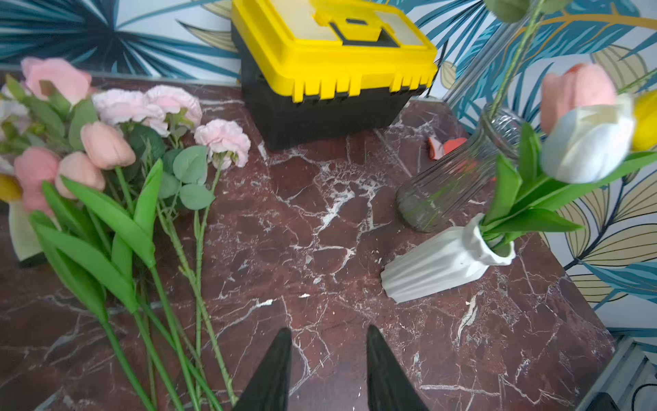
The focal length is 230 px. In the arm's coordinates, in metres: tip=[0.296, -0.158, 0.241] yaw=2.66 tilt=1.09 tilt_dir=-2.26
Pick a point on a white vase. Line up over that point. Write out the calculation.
White vase: pixel (452, 259)
Where the gripper would land: (258, 355)
Offset right in the image ≈ 0.177 m
Offset up in the image ≈ 0.081 m
Image right, in the arm's axes = (cos(yaw), sin(yaw)) = (cos(2.66), sin(2.66)) = (-0.886, 0.463)
Image up, in the arm's axes = (-sin(yaw), cos(yaw)) = (-0.463, -0.886)
Move = offset right · image right + offset up · image up = 0.177 · (-0.886, 0.463) + 0.081 · (-0.463, -0.886) = (-0.194, 0.010) m
New position = tip + move = (0.296, -0.158) + (-0.194, 0.010) = (0.102, -0.148) m
Length of the move = √((-0.194)² + 0.010²) = 0.194 m
Lined up before the move (within 0.02 m)? 0.194 ≥ 0.02, so no
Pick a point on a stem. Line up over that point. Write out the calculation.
Stem: pixel (117, 169)
Where the gripper would land: (258, 355)
Offset right in the image ≈ -0.180 m
Offset up in the image ≈ 0.155 m
Image right, in the arm's axes = (cos(yaw), sin(yaw)) = (cos(2.66), sin(2.66)) = (-0.886, 0.463)
Image up, in the arm's axes = (-sin(yaw), cos(yaw)) = (-0.463, -0.886)
Move = offset right · image right + offset up · image up = -0.180 · (-0.886, 0.463) + 0.155 · (-0.463, -0.886) = (0.088, -0.221) m
New position = tip + move = (0.296, -0.158) + (0.088, -0.221) = (0.384, -0.379) m
Length of the move = √(0.088² + (-0.221)²) = 0.238 m
Lined up before the move (within 0.02 m)? 0.238 ≥ 0.02, so no
